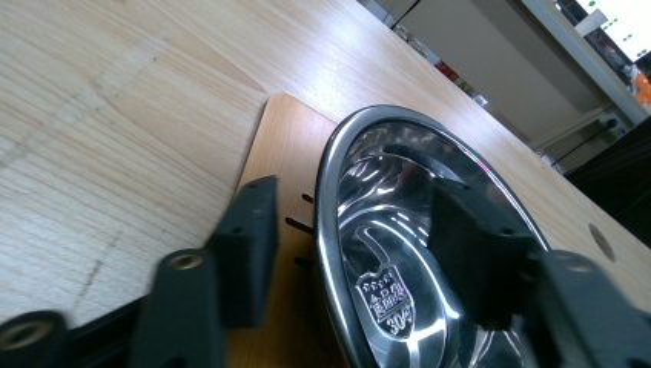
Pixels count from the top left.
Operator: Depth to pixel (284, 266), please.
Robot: 12.6 centimeters
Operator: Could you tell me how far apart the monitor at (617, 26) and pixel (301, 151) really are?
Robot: 200.2 centimeters
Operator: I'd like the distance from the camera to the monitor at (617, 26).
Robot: 149.2 centimeters
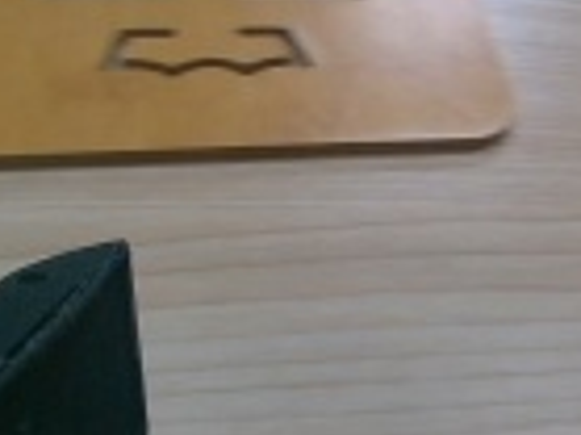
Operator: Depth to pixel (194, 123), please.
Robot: 20.5 centimeters
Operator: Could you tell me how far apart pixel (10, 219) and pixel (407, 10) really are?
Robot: 10.9 centimeters
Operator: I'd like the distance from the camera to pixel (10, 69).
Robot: 21.4 centimeters
